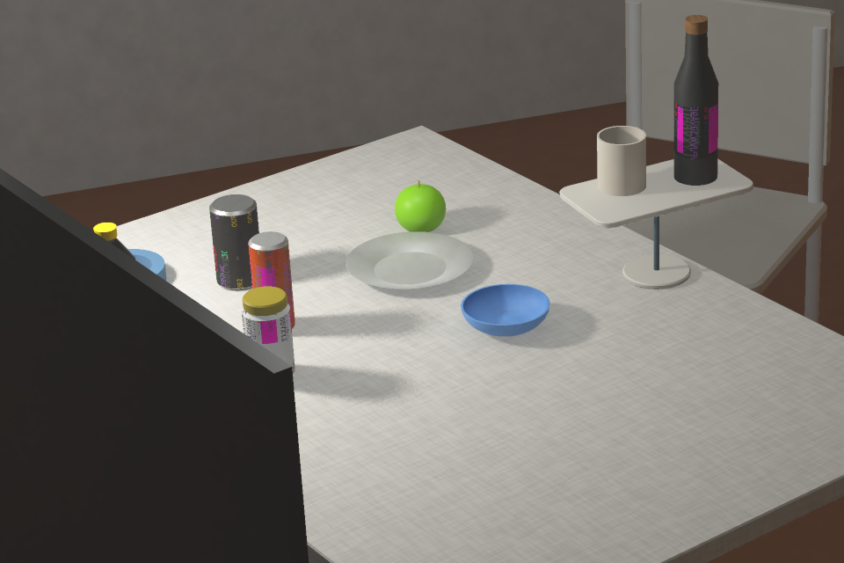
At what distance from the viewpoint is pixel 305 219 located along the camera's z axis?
3.424m

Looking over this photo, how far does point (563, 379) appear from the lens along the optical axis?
2.957 metres

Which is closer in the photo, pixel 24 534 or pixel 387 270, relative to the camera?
pixel 24 534

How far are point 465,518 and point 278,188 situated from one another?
98.5 cm

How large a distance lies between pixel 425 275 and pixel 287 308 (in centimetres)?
32.9

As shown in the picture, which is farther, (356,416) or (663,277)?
(663,277)

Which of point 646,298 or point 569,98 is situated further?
point 569,98

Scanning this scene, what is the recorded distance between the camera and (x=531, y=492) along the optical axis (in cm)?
272.1

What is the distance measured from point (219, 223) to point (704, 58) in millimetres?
701

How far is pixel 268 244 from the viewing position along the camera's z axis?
9.999 ft

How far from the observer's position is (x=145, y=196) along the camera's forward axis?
5763 millimetres

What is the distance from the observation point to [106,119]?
5756 mm

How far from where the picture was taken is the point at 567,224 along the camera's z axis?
132.43 inches

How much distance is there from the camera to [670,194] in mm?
3122

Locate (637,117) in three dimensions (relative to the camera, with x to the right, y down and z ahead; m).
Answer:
(0.430, -0.327, 4.585)

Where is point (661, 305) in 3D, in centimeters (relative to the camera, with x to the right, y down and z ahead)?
(32.6, 3.3, 312.4)

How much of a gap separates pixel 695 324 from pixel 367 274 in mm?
475
